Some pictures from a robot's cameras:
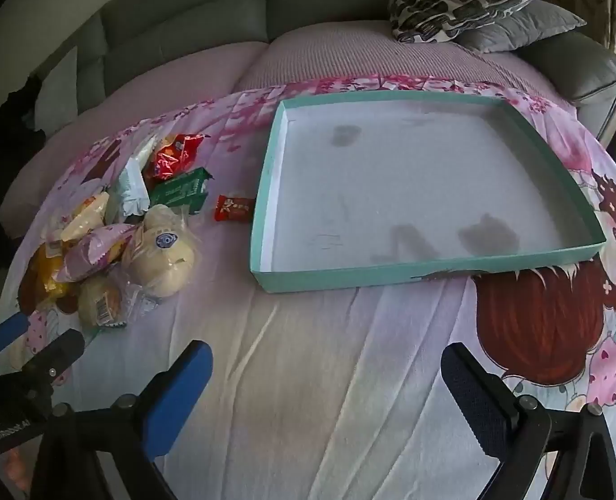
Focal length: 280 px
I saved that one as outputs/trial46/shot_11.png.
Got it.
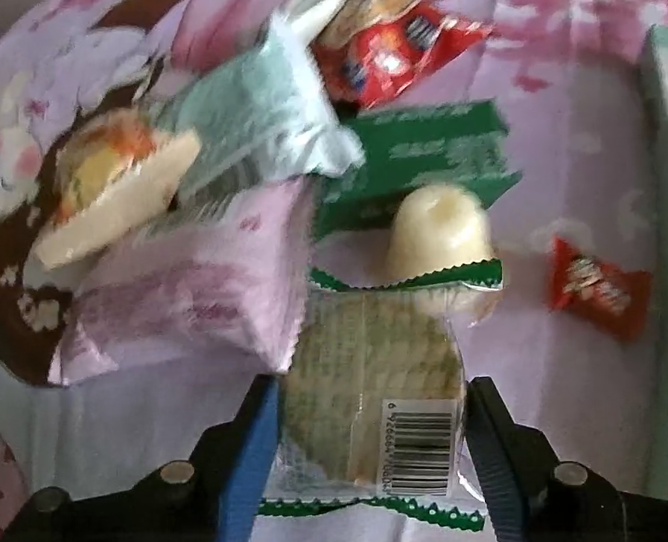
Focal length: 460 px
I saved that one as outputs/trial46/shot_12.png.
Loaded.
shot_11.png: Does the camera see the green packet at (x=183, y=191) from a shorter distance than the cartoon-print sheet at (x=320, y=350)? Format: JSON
{"estimate": false}
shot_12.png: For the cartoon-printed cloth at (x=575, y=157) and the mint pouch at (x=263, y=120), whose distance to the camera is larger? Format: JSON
{"estimate": "cartoon-printed cloth"}
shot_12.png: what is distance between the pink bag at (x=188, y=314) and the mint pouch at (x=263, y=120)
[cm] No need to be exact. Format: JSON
{"estimate_cm": 7}
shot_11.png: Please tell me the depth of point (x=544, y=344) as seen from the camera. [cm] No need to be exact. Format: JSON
{"estimate_cm": 13}
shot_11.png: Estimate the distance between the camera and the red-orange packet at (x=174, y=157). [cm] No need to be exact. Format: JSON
{"estimate_cm": 28}
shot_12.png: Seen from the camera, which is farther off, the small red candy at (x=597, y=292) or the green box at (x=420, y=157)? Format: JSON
{"estimate": "green box"}
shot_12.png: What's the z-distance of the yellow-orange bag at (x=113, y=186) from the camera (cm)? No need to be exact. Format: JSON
{"estimate_cm": 14}
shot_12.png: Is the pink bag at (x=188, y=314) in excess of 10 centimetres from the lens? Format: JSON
{"estimate": true}
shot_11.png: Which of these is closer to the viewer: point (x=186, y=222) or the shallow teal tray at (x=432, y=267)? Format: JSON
{"estimate": "shallow teal tray at (x=432, y=267)"}
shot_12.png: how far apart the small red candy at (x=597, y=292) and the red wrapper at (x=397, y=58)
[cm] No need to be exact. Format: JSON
{"estimate_cm": 12}
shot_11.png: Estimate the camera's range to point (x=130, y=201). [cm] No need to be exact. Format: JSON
{"estimate_cm": 22}
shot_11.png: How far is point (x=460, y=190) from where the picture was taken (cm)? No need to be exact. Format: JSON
{"estimate_cm": 22}
